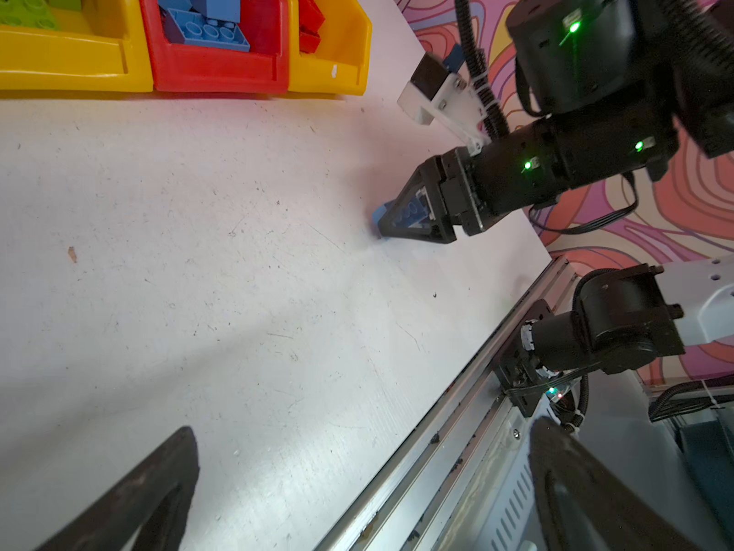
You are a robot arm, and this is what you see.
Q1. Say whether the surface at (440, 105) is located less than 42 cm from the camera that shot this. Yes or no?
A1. Yes

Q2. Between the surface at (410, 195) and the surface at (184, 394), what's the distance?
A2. About 22.8 cm

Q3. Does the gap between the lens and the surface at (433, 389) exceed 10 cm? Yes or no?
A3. Yes

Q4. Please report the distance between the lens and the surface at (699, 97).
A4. About 17.6 cm

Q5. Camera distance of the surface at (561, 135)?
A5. About 22.1 cm

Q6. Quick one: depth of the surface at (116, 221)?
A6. About 19.0 cm

